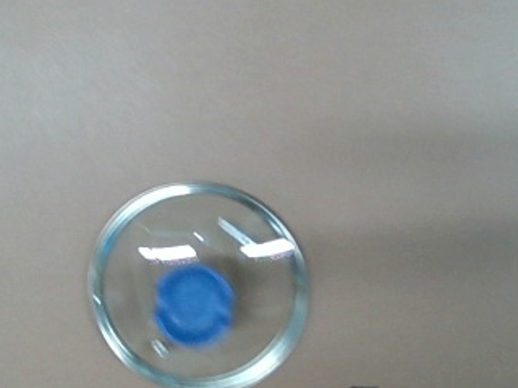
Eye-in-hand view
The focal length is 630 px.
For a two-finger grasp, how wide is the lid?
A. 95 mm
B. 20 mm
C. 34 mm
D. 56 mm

D.

